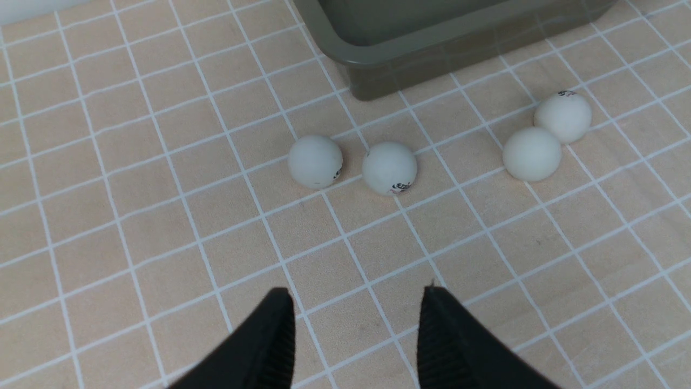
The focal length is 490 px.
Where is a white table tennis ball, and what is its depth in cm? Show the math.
Location: (390, 163)
Edge pixels: (362, 168), (417, 168)
Size in pixels = 417 − 362 = 55 px
Physical size ≈ 3.8 cm
Depth = focal length × physical size / size in pixels = 490 × 3.8 / 55 = 33.9 cm
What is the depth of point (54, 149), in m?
0.377
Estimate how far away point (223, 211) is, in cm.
35.8
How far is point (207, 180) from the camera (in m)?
0.369
